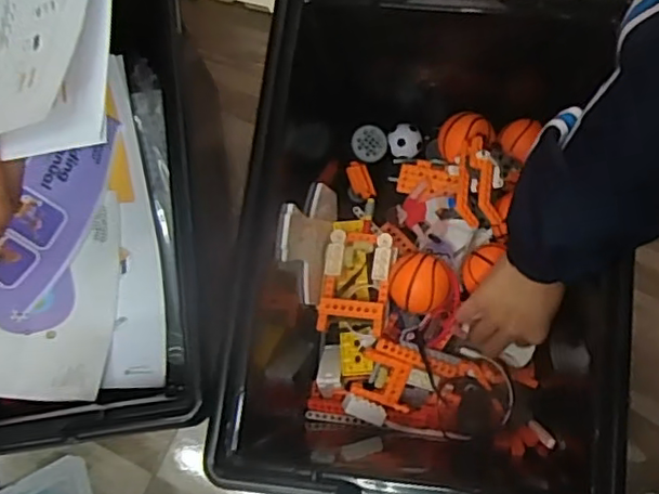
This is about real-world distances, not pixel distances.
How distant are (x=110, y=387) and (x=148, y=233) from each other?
0.143m

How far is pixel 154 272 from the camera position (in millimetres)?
629

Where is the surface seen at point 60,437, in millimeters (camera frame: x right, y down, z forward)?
(-204, 145, 528)

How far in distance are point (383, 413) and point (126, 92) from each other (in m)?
0.376

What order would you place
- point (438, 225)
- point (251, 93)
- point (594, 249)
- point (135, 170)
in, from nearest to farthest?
1. point (594, 249)
2. point (135, 170)
3. point (438, 225)
4. point (251, 93)

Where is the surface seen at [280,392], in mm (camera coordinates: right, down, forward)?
(-50, 153, 703)

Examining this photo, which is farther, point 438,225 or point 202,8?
point 202,8

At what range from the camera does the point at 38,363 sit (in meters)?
0.611

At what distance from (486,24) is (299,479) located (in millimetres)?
417

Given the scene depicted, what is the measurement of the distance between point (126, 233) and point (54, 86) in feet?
1.136

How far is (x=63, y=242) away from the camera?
25.43 inches

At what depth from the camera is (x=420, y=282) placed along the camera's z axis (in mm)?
632

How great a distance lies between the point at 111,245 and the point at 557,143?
41.6 cm

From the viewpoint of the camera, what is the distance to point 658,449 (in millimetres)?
644

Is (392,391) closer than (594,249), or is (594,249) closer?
(594,249)

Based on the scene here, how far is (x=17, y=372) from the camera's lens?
23.77 inches

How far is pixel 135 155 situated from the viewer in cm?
61.3

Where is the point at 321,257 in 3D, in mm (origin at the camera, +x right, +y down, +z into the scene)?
(-7, 11, 673)

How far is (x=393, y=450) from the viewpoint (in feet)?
2.064

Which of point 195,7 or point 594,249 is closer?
point 594,249

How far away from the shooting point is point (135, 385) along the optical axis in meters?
0.621

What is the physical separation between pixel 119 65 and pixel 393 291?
1.046 feet

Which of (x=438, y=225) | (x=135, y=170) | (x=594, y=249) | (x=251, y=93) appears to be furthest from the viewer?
(x=251, y=93)
